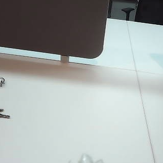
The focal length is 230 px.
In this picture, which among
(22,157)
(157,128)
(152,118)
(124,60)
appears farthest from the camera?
(124,60)

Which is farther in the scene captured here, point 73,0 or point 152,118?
point 73,0

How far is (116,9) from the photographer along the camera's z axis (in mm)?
3724

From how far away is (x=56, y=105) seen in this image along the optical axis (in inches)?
17.55

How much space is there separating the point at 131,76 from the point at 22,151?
360 mm

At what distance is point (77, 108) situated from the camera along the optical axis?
44.1 centimetres

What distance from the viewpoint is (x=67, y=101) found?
1.510 feet

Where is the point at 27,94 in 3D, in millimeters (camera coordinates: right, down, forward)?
(-109, 27, 477)

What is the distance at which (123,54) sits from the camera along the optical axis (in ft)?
2.450

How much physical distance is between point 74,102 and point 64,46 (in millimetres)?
199

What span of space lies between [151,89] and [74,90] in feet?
0.599

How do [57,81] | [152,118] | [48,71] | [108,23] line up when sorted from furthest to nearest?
[108,23] → [48,71] → [57,81] → [152,118]

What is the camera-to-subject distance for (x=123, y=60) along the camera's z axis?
70.2 centimetres

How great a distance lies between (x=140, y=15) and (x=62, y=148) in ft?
8.821

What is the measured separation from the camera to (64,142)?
1.150 ft

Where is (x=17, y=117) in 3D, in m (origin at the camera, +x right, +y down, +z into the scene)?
(-0.110, 0.062, 0.403)

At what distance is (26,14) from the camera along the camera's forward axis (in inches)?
22.65

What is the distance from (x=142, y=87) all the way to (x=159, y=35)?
57.7cm

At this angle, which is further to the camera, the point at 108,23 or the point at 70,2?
the point at 108,23

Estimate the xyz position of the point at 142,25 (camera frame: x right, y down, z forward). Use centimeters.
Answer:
(31.8, -28.9, 119.0)

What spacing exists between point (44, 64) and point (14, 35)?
0.103 meters

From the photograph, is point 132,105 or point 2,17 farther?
point 2,17

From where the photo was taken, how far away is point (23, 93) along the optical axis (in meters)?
0.477
